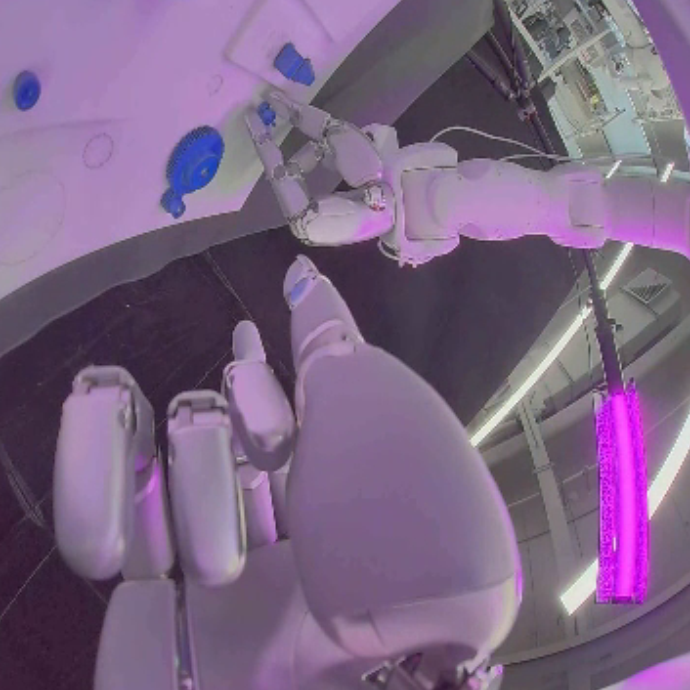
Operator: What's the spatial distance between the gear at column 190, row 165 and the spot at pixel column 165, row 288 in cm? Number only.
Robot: 69
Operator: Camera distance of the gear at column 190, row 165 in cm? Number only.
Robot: 20
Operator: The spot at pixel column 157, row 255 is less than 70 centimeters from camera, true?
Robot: Yep.
